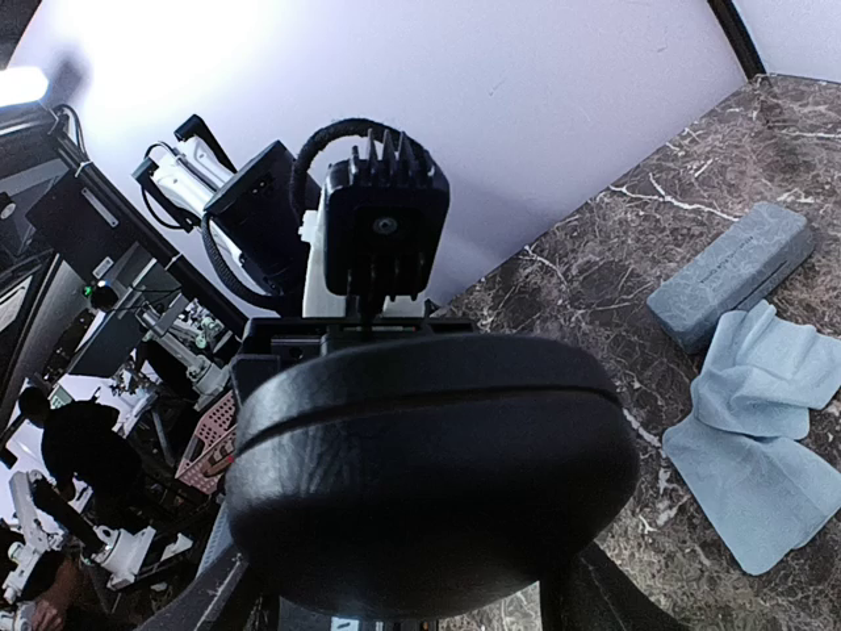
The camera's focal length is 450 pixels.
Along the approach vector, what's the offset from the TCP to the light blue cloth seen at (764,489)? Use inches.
3.0 in ahead.

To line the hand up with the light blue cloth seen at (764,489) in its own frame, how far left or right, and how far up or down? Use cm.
The gripper should go 21.9 cm right and 9.7 cm down.

